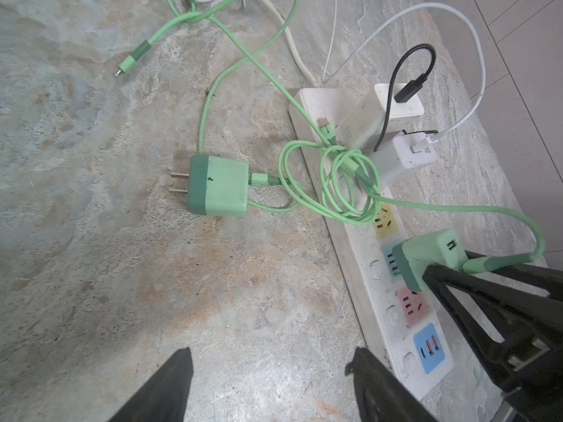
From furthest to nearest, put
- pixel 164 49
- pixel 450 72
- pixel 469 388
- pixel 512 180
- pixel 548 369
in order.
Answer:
pixel 512 180 → pixel 450 72 → pixel 469 388 → pixel 164 49 → pixel 548 369

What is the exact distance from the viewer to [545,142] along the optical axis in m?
0.458

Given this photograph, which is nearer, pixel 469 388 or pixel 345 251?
pixel 345 251

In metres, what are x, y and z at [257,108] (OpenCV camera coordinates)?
(-0.026, -0.098, 0.248)

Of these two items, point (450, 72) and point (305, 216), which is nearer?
point (305, 216)

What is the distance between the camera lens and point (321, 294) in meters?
0.224

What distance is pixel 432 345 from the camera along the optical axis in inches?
9.39

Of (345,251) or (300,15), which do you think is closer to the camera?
(345,251)

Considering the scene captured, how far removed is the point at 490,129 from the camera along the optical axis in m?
0.510

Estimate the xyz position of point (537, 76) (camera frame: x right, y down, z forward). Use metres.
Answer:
(0.457, -0.224, 0.449)

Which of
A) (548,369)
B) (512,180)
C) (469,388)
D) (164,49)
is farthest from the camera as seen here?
(512,180)

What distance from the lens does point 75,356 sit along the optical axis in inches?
5.49

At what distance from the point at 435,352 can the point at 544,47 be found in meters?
0.535

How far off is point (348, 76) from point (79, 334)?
14.67 inches

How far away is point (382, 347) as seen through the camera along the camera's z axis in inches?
8.55

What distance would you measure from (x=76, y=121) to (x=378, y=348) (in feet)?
1.013

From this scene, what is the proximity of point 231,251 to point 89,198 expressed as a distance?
0.354 ft

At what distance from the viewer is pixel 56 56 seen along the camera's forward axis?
0.181 metres

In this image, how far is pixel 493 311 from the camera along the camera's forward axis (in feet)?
0.604

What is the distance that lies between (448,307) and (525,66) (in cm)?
51.4

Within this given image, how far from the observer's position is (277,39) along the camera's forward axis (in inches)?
11.34

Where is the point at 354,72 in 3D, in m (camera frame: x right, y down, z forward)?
(0.100, -0.177, 0.336)

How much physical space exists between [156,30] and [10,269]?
213 millimetres
